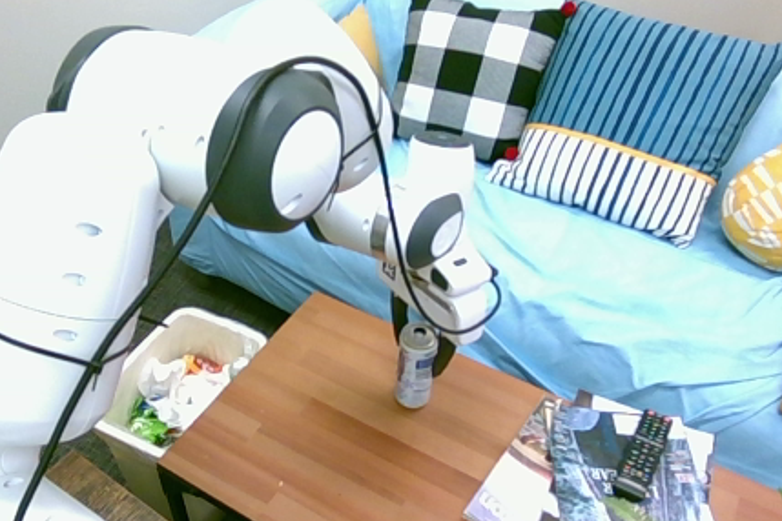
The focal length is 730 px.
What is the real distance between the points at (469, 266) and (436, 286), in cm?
4.9
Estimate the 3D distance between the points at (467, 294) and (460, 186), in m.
0.137
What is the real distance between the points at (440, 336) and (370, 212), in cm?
24.7
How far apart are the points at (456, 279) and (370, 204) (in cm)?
15.5
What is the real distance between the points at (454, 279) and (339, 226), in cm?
16.2
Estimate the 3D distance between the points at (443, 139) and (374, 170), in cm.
24.4
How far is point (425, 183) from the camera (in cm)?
81.5
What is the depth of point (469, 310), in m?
0.910
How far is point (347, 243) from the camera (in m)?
0.858
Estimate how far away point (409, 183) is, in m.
0.820
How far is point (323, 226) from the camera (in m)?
0.859
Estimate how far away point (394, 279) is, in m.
1.034
